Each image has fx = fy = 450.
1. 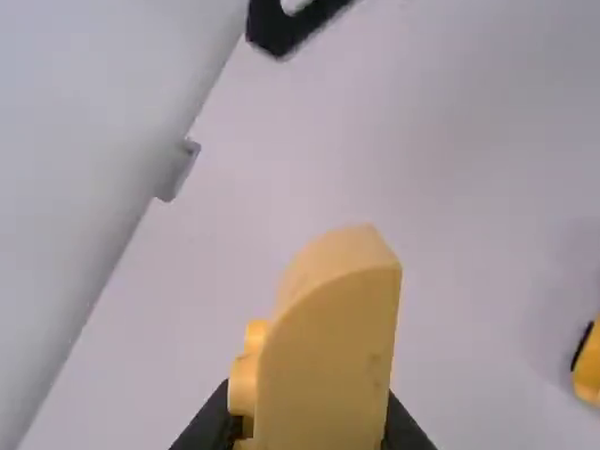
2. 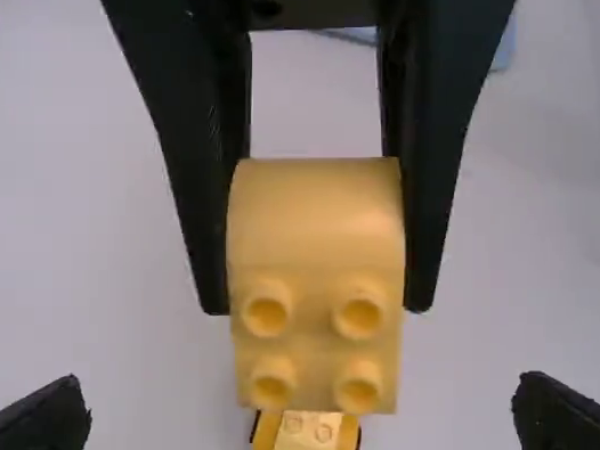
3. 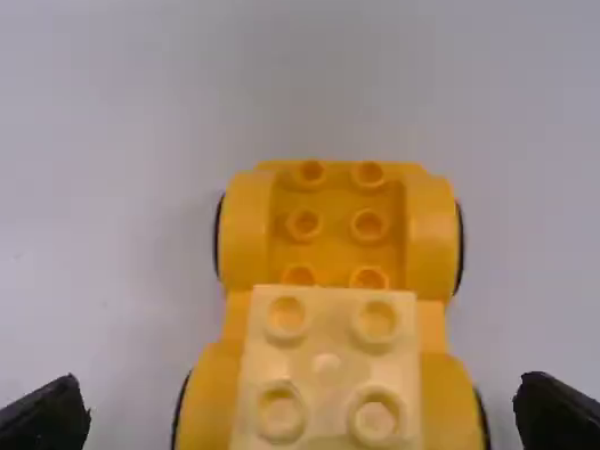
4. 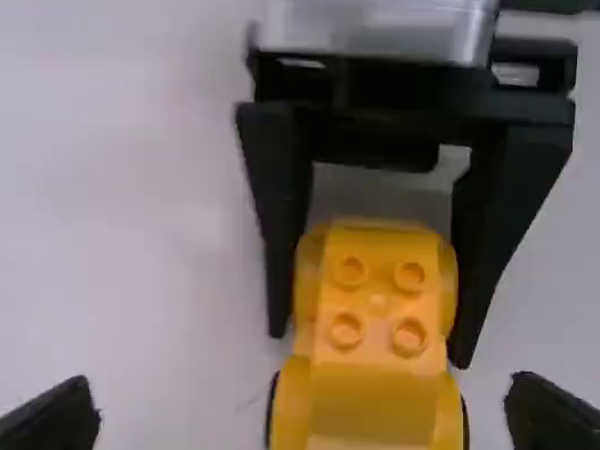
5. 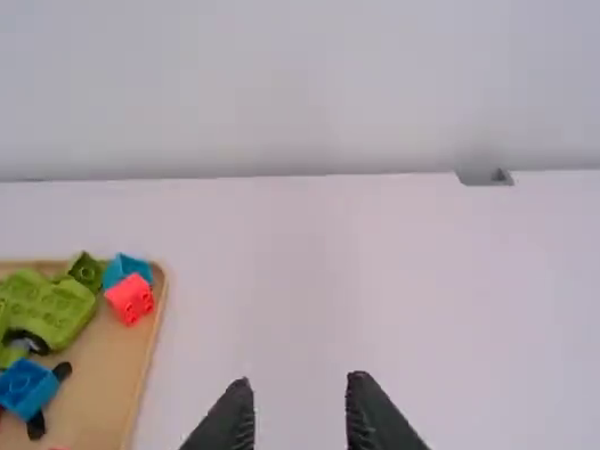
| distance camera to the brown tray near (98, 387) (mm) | 335 |
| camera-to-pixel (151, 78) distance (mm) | 503 |
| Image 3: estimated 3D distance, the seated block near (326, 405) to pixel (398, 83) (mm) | 135 |
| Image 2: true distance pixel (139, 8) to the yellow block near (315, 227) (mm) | 42 |
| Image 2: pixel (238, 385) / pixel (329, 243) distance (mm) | 32 |
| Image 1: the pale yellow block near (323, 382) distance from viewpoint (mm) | 65 |
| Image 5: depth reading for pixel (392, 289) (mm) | 416 |
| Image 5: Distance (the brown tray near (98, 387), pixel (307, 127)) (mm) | 363 |
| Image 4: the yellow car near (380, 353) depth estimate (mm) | 122 |
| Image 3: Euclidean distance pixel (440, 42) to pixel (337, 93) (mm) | 53 |
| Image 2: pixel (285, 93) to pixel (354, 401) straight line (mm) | 371 |
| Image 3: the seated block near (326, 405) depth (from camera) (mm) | 76 |
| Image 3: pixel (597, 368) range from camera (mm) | 114 |
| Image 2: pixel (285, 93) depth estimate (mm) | 418 |
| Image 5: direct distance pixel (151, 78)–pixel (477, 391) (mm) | 453 |
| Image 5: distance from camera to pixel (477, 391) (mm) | 337 |
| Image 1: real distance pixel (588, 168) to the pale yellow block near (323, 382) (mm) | 259 |
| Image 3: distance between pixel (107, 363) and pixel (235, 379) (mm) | 56 |
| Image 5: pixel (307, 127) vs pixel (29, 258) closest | pixel (29, 258) |
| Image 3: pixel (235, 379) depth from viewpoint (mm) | 85 |
